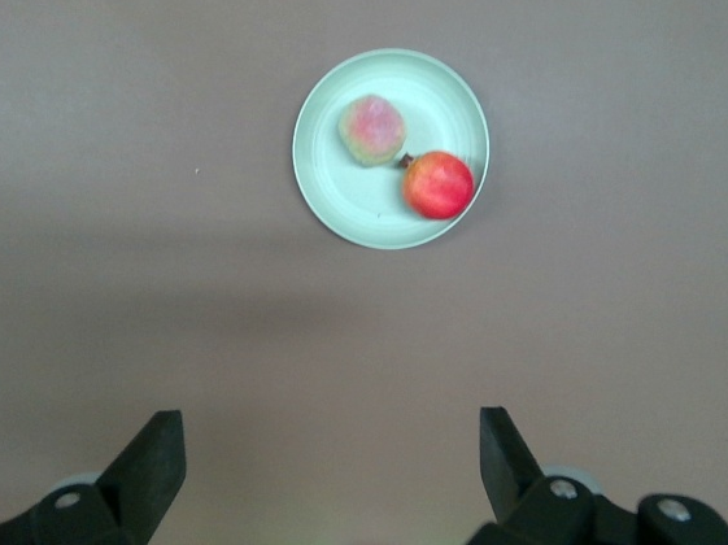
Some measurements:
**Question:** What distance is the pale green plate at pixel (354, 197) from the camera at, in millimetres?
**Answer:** It's about 603 millimetres away.

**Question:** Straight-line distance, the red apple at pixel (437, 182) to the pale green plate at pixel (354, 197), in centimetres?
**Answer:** 11.4 centimetres or so.

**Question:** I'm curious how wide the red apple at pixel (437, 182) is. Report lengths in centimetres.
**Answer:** Roughly 7.7 centimetres.

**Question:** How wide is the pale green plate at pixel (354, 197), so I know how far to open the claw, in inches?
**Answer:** My estimate is 9.0 inches.

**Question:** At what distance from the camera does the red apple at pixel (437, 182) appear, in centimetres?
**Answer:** Close to 53.4 centimetres.

